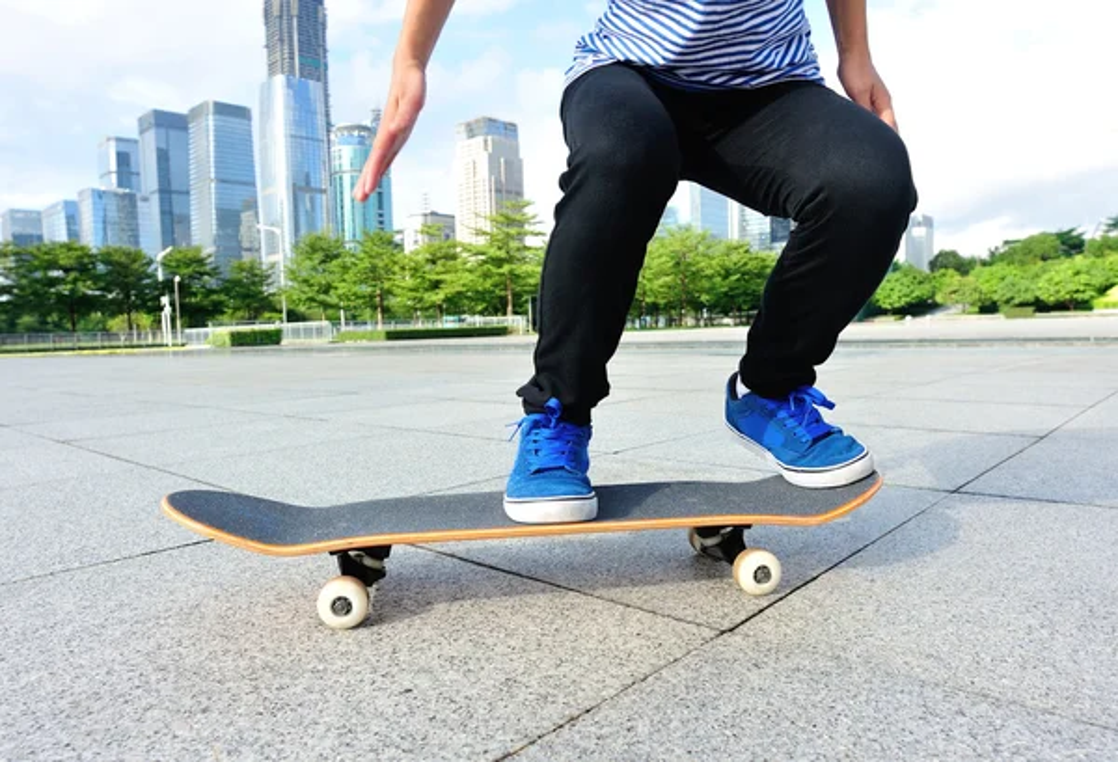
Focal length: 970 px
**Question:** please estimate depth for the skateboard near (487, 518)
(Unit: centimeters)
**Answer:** 102.5 cm

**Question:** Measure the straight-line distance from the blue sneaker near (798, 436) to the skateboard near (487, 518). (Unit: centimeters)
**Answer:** 38.6 cm

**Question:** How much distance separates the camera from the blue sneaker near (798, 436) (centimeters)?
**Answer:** 114.7 cm

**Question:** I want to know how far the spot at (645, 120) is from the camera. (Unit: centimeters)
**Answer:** 103.6 cm

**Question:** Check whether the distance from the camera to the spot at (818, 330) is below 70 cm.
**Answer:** no

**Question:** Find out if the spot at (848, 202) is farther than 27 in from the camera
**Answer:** yes

